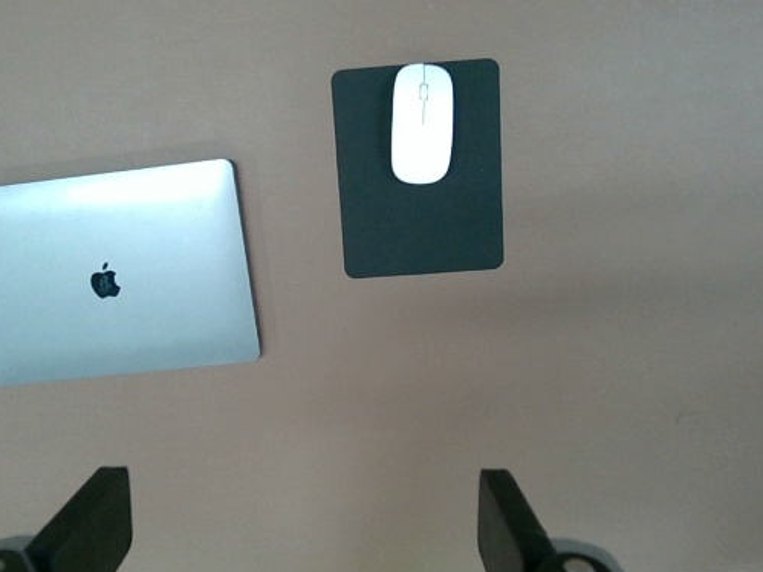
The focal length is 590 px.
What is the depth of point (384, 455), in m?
0.663
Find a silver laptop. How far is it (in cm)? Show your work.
Position in the image: (97, 276)
Edge pixels: (89, 177), (113, 374)
Size in the image = sqrt((113 - 89)^2 + (374 - 177)^2) = 198 px
Actual size ≈ 21.2 cm
Depth = focal length * actual size / size in the image = 590 * 21.2 / 198 = 63.2 cm
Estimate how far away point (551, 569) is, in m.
0.106
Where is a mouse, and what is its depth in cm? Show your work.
Position in the image: (422, 86)
Edge pixels: (419, 184), (424, 63)
Size in the image = sqrt((424 - 419)^2 + (184 - 63)^2) = 121 px
Actual size ≈ 11.3 cm
Depth = focal length * actual size / size in the image = 590 * 11.3 / 121 = 55.1 cm
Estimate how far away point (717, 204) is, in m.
0.601
